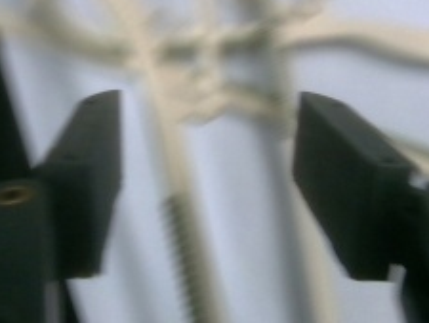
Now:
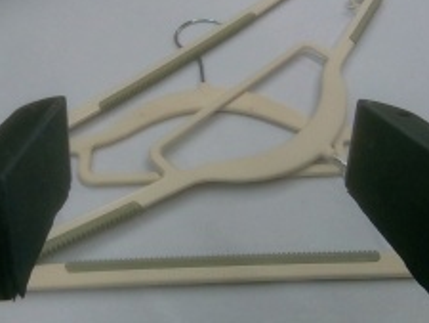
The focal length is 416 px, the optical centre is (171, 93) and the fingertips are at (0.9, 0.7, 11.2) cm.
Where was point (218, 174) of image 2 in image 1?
[372, 37]
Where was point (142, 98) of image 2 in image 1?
out of view
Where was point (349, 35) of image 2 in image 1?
out of view
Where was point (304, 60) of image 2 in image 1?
out of view
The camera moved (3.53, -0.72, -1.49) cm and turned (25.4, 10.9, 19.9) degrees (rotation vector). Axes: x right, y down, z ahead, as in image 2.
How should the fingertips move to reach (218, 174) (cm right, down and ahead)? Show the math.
In image 1: (372, 37)
Lens distortion: small
Corrected for the turn = (372, 37) rotated by (-25.4, -10.9, -19.9) degrees = (286, 170)
Parallax in x = 286 - 218 = 68 px
Pixels from centre = 286 - 171 = 115 px
Depth = (focal length * move right - pixels from centre * move ahead) / parallax = (416 * 3.53 - 115 * (-1.49)) / 68 = (1468.48 - (-171.35)) / 68 = 1639.83 / 68 = 24.1 cm
Right of the camera = (x - centre x) * depth / focal length = (218 - 171) * 24.1 / 416 = 2.7 cm
Down from the camera = (y - centre y) * depth / focal length = (174 - 93) * 24.1 / 416 = 4.7 cm
Offset = (right, down, depth) - fingertips = (2.7, 4.7, 24.1) - (0.9, 0.7, 11.2) = (1.8, 4.0, 12.9) cm
Between the fingers? no
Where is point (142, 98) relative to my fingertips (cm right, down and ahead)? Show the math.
In image 1: out of view, so can't triangulate
Depth: about 28.1 cm
Right of the camera = (x - centre x) * depth / focal length = (142 - 171) * 28.1 / 416 = -2.0 cm
Down from the camera = (y - centre y) * depth / focal length = (98 - 93) * 28.1 / 416 = 0.3 cm
Offset = (right, down, depth) - fingertips = (-2.0, 0.3, 28.1) - (0.9, 0.7, 11.2) = (-2.9, -0.4, 16.9) cm
Between the fingers? no
